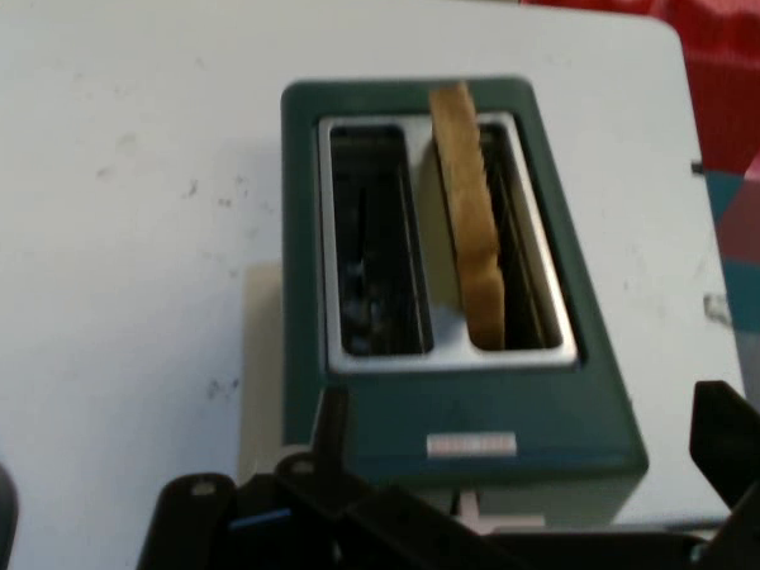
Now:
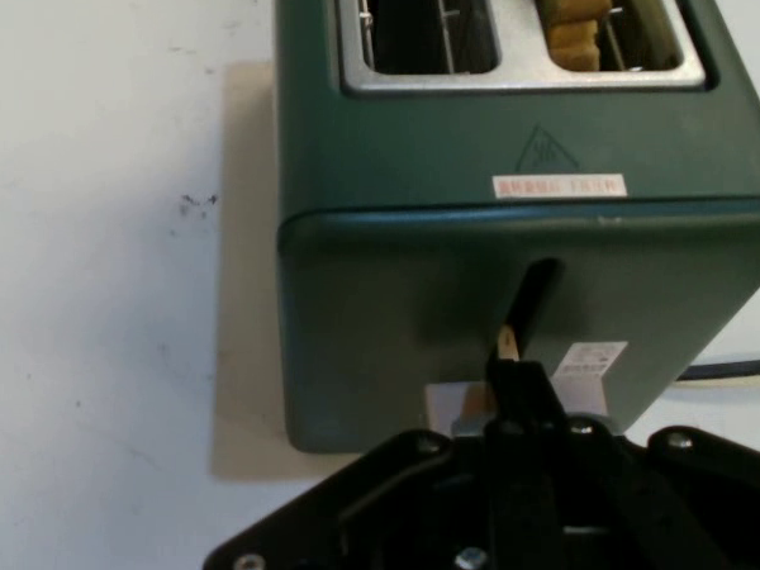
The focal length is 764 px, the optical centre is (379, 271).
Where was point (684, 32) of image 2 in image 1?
[565, 318]
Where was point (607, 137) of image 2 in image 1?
[506, 405]
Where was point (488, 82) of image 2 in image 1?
[425, 364]
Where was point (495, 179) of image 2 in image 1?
[428, 436]
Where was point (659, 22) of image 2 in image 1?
[549, 307]
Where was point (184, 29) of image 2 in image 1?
[213, 236]
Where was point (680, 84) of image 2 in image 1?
[559, 363]
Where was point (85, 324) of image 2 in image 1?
[130, 496]
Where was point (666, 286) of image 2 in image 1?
[556, 505]
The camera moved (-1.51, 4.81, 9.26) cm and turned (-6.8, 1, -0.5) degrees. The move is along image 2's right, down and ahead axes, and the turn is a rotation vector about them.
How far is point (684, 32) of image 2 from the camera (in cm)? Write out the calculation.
In image 1: (565, 318)
Lens distortion: small
With the camera's turn undone = (565, 318) rotated by (6.8, -1, 0.5) degrees = (551, 229)
Shift in y = 229 - 32 = 197 px
Pixels from centre = 229 - 271 = -42 px
Depth = (focal length · move down - pixels from centre · move ahead) / shift = (764 · 4.81 - (-42) · 9.26) / 197 = (3674.84 - (-388.92)) / 197 = 4063.76 / 197 = 20.6 cm
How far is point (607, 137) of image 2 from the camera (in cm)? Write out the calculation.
In image 1: (506, 405)
Lens distortion: small
With the camera's turn undone = (506, 405) rotated by (6.8, -1, 0.5) degrees = (490, 314)
Shift in y = 314 - 137 = 177 px
Pixels from centre = 314 - 271 = 43 px
Depth = (focal length · move down - pixels from centre · move ahead) / shift = (764 · 4.81 - 43 · 9.26) / 177 = (3674.84 - 398.18) / 177 = 3276.66 / 177 = 18.5 cm
